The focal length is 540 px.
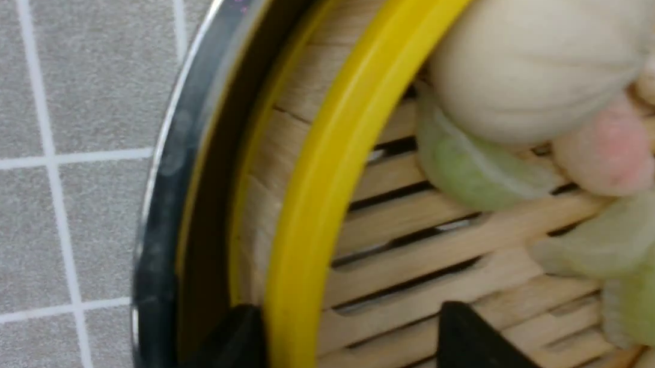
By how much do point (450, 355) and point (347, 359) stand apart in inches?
2.21

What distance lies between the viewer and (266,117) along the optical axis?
0.120 m

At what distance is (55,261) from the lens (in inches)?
6.20

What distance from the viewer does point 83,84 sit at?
14.6cm

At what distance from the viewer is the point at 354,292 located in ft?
0.484

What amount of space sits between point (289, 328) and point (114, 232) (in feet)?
0.284

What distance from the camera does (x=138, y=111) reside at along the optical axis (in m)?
0.153

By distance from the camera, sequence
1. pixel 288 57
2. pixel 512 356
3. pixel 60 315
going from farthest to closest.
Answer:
pixel 60 315, pixel 288 57, pixel 512 356

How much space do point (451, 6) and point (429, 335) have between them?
3.97 inches

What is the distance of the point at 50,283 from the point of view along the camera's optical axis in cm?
15.9

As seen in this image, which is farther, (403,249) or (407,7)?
(403,249)

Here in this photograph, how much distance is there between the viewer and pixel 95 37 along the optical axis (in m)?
0.144

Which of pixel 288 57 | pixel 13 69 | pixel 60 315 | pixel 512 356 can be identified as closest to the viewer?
pixel 512 356

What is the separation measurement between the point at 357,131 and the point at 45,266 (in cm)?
11.3

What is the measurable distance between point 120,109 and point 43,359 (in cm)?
8.1

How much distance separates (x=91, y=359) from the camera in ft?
0.560

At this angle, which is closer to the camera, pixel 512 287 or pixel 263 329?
pixel 263 329

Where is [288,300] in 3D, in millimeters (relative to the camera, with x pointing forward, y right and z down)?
(96, -7, 21)

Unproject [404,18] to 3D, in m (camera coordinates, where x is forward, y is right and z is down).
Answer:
(0.092, 0.013, -0.028)

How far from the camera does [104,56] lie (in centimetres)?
14.6

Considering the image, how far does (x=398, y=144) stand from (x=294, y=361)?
66 mm

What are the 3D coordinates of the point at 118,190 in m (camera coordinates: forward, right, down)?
(0.158, -0.061, 0.002)

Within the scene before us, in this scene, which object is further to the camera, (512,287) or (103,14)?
(512,287)
